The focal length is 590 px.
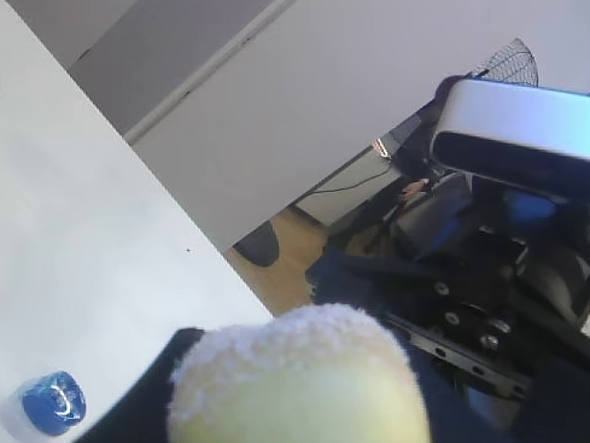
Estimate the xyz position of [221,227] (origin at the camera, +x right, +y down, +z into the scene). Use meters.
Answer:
(-0.189, 0.015, 1.514)

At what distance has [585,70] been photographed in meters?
3.063

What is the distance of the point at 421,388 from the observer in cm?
9.2

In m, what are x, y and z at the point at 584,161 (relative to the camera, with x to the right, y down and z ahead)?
(0.084, -0.018, 0.177)

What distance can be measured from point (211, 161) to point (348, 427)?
138.9 centimetres

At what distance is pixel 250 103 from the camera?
137.6cm

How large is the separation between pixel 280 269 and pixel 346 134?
3.865ft

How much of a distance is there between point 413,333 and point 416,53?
1.181 metres

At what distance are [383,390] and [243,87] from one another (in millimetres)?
1333

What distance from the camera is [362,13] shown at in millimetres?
1276

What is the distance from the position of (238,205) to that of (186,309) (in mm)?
877

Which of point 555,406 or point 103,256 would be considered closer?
point 555,406

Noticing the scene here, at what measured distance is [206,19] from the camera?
4.644 feet

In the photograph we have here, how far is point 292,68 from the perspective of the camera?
1.337 meters

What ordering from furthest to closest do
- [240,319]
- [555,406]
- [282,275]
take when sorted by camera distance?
[282,275], [240,319], [555,406]

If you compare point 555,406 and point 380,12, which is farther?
point 380,12

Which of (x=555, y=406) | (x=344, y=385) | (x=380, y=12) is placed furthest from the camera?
(x=380, y=12)

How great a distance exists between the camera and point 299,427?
3.02 inches

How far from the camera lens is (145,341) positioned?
1.771 feet

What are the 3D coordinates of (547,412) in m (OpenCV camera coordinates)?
(0.073, 0.055, 0.176)

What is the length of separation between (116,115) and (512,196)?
4.675 feet

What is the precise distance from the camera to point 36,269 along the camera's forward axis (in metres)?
0.485

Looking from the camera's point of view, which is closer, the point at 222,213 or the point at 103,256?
the point at 103,256
